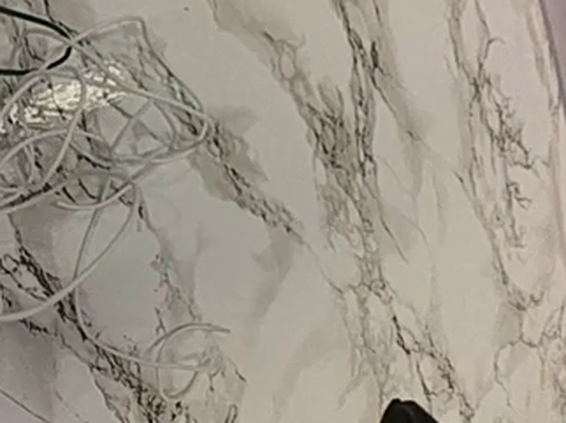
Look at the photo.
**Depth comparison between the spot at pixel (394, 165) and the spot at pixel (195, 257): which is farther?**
spot at pixel (394, 165)

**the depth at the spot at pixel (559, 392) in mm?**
472

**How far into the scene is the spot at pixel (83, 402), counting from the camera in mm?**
237

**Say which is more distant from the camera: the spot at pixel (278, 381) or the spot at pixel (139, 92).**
spot at pixel (278, 381)

